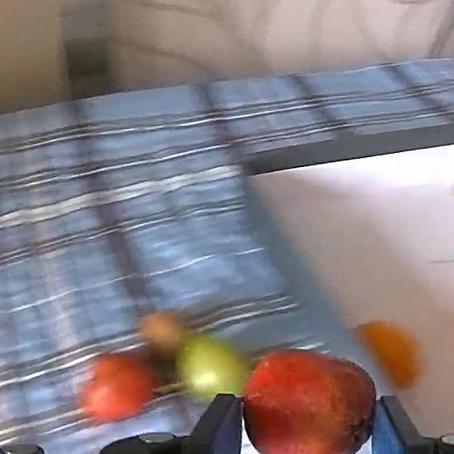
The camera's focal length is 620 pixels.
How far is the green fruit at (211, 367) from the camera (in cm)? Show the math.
Physical span ≈ 2.8 cm
Opposite edges: (200, 401), (221, 340)
Span in pixels = sqrt((221 - 200)^2 + (401 - 340)^2) = 65 px
Depth = focal length * physical span / span in pixels = 620 * 2.8 / 65 = 26.7 cm
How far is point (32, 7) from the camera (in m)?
0.48
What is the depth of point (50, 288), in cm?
32.4
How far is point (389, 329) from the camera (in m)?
0.26
